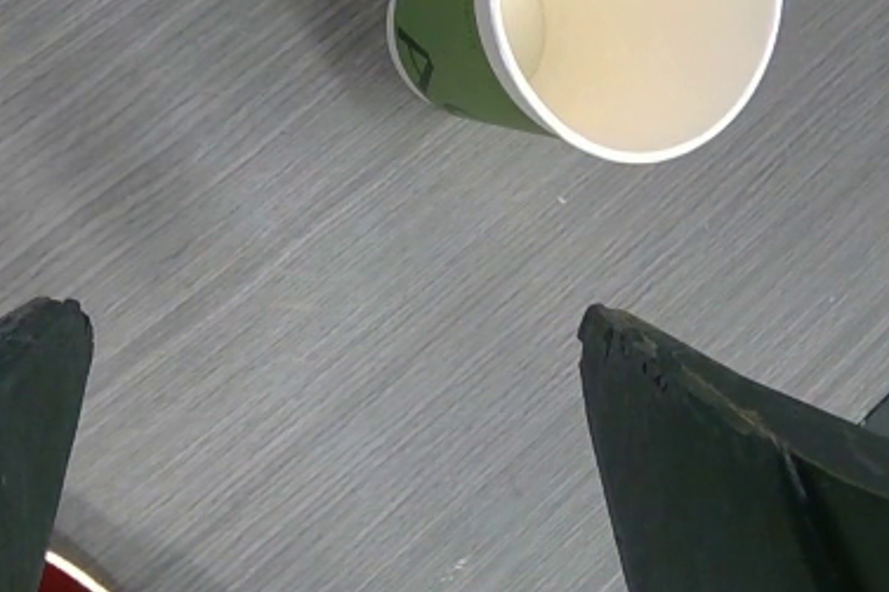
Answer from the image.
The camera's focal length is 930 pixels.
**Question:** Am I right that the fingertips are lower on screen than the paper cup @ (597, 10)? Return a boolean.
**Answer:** true

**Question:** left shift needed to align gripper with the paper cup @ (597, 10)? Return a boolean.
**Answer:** false

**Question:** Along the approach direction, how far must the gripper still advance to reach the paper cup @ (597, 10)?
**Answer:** 162 mm

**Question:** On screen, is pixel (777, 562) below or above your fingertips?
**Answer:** below

